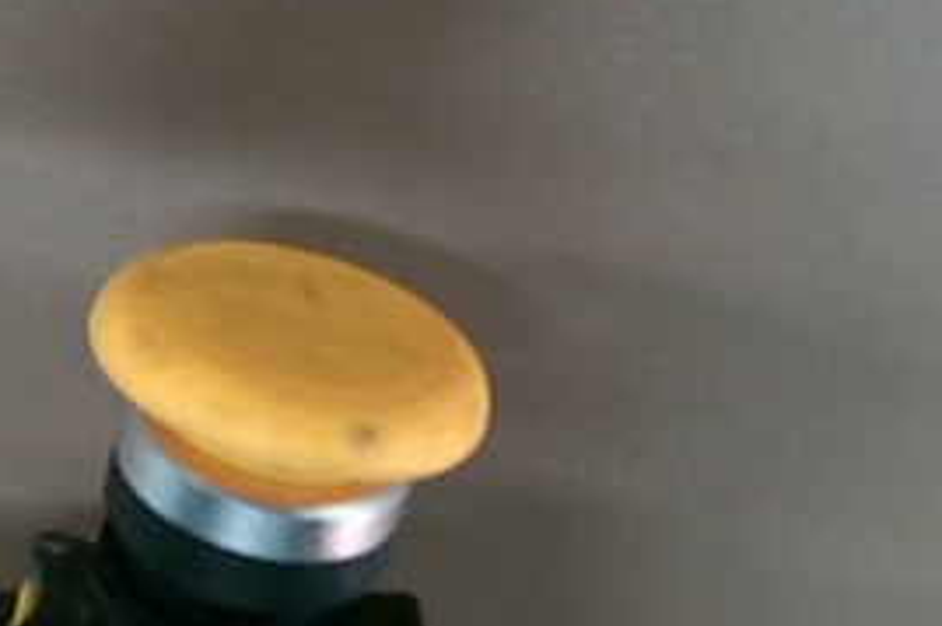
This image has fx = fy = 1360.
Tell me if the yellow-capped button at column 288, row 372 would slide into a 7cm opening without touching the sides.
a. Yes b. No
a
